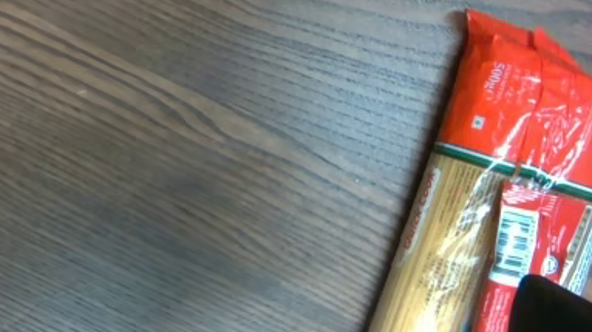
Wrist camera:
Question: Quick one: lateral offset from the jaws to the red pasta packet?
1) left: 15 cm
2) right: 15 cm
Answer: 2

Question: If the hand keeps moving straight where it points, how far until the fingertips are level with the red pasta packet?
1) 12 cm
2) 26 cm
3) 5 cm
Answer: 1

